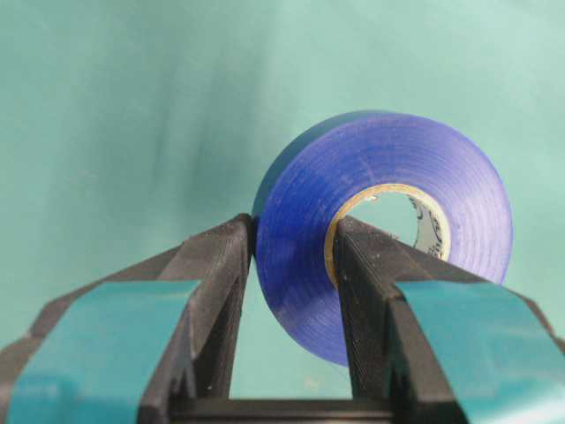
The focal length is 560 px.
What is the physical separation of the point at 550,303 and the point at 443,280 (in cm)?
20.7

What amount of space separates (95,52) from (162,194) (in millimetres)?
58

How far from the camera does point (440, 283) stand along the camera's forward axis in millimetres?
90

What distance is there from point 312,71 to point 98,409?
185mm

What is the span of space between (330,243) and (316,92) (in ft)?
0.35

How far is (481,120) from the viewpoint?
25.2 centimetres

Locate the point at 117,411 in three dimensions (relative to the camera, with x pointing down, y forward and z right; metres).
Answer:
(0.024, 0.067, -0.019)

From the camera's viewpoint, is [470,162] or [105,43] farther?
[105,43]

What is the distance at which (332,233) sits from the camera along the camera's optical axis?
140 mm

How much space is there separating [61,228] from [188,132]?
6.1 cm

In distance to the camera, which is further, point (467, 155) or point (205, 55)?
point (205, 55)

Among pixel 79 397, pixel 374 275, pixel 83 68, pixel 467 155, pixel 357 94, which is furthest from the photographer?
pixel 357 94

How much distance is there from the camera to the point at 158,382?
7.0 cm

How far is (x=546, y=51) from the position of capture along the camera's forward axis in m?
0.26

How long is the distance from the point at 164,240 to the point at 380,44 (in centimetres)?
12.1

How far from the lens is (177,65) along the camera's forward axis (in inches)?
8.52

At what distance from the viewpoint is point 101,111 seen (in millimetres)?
211

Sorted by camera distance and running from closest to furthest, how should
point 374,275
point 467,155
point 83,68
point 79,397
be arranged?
point 79,397, point 374,275, point 467,155, point 83,68

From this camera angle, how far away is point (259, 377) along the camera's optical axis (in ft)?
0.78

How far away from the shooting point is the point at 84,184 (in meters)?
0.21

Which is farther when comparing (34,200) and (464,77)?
(464,77)

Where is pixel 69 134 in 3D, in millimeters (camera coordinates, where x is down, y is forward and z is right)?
(-27, 209, -76)

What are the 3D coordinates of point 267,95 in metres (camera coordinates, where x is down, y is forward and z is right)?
(-0.045, 0.226, -0.002)
